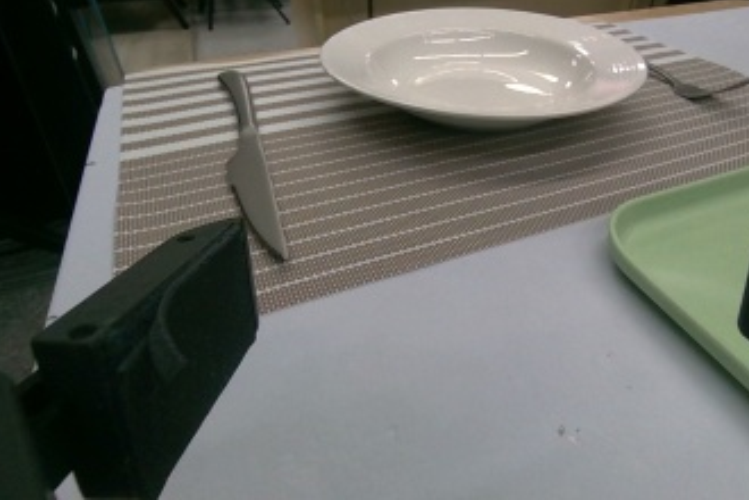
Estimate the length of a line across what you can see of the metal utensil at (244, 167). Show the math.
Real span: about 1.9 cm
Opposite edges: (228, 171), (263, 163)
Span in pixels = sqrt((263 - 228)^2 + (171 - 163)^2) = 36 px
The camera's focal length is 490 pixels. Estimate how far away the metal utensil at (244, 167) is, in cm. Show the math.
Distance = focal length * real span / span in pixels = 490 * 1.9 / 36 = 25.9 cm
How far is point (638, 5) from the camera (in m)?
1.92
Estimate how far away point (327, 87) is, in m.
0.36
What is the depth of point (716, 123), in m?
0.33
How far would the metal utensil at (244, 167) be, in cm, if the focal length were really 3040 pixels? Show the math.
Distance = focal length * real span / span in pixels = 3040 * 1.9 / 36 = 160.4 cm
